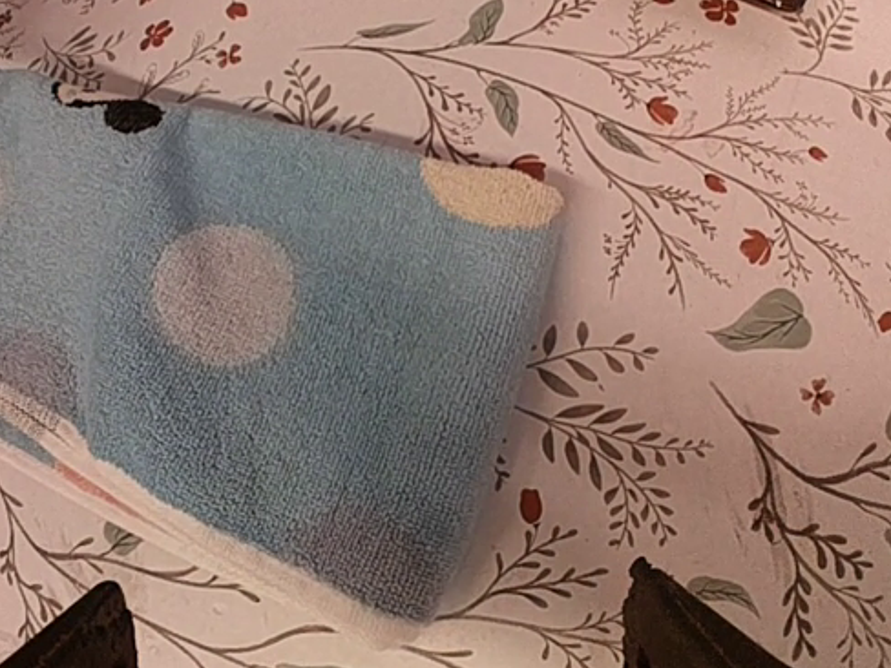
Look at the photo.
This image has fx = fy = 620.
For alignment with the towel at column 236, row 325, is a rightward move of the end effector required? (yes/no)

no

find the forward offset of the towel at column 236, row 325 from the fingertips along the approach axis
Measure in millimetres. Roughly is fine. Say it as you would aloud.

ninety-five millimetres

